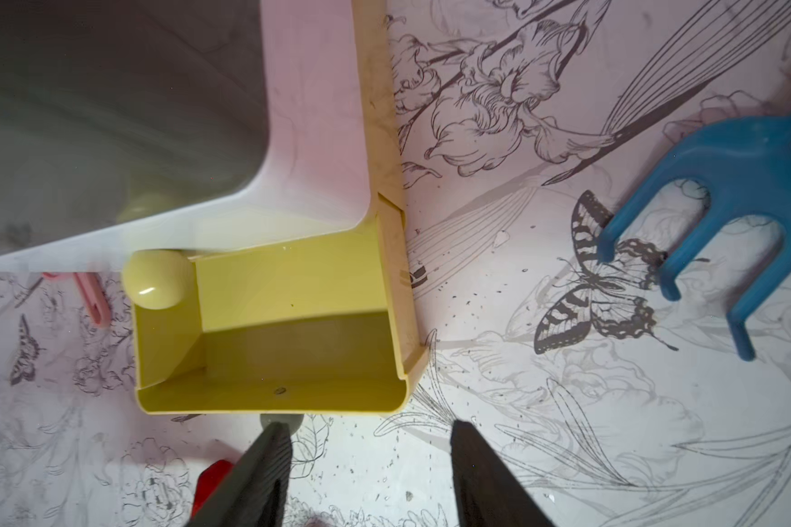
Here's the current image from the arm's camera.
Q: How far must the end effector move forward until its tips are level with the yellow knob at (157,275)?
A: Approximately 0.060 meters.
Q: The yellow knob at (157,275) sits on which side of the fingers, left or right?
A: Pretty sure it's left.
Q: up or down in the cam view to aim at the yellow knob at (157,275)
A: Head up to aim at the yellow knob at (157,275).
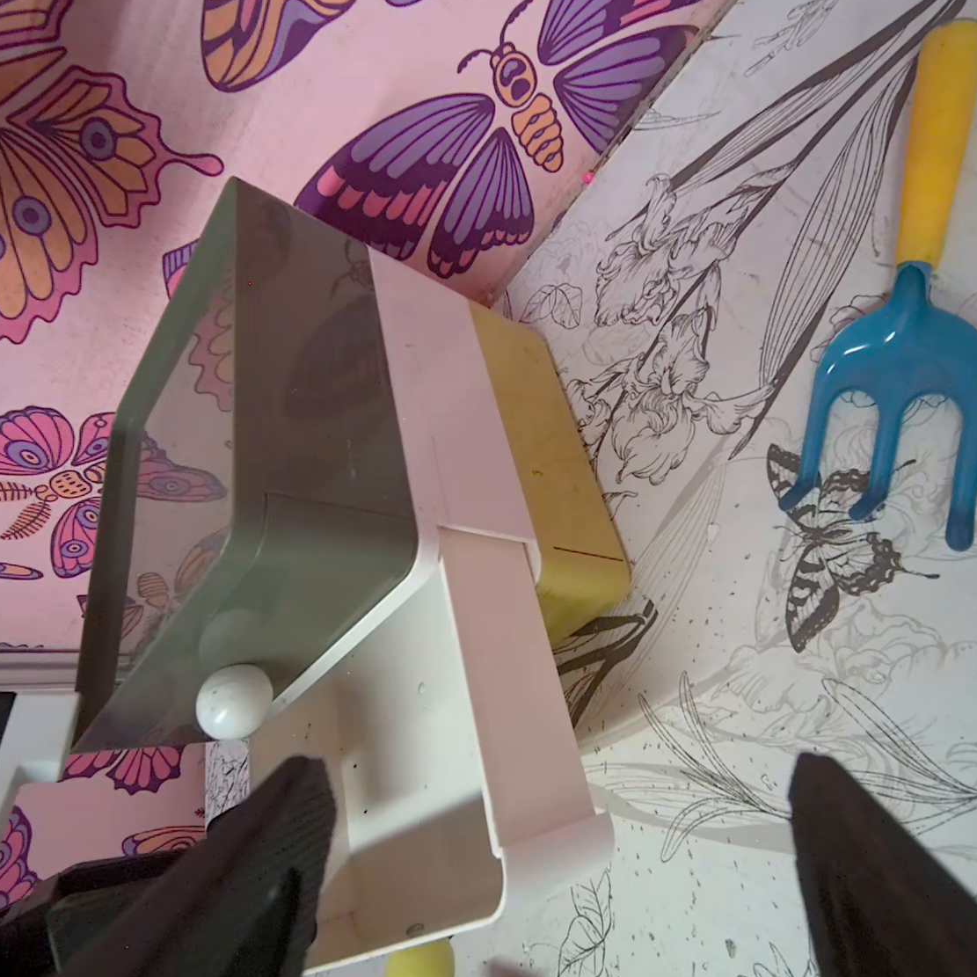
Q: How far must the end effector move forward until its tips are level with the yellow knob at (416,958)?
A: Approximately 0.070 meters.
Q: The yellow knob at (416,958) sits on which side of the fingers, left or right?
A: Pretty sure it's left.
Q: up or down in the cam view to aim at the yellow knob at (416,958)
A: Head down to aim at the yellow knob at (416,958).
